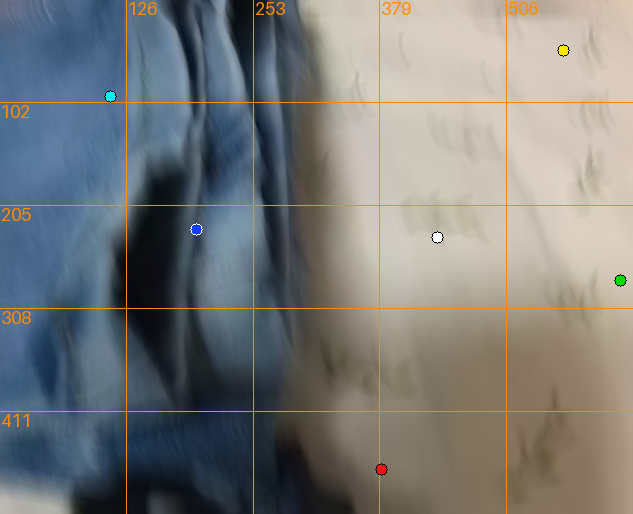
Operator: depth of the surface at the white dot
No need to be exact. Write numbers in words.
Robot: one hundred fifty-one millimetres
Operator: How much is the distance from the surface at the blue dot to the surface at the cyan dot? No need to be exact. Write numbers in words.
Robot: fifty-six millimetres
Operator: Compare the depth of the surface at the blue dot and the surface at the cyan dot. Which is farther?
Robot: the surface at the cyan dot
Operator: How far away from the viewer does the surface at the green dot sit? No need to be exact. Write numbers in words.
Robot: one hundred thirty-three millimetres
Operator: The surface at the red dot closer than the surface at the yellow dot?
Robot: yes
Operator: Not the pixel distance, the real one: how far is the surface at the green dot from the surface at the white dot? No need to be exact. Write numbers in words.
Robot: sixty-two millimetres
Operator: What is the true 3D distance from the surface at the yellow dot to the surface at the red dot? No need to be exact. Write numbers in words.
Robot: two hundred thirteen millimetres
